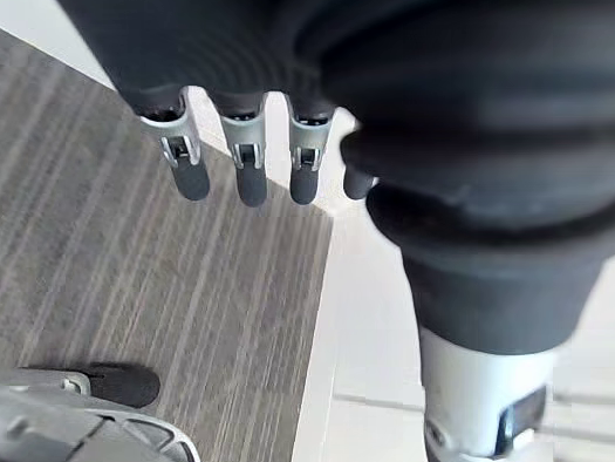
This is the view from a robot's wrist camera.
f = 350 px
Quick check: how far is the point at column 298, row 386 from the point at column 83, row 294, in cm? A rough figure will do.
40
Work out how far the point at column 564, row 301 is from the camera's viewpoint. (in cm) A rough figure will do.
5
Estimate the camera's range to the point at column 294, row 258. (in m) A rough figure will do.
0.75
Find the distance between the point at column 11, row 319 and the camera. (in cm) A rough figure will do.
49
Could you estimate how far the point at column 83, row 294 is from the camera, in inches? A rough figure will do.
21
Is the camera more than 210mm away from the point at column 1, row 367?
yes
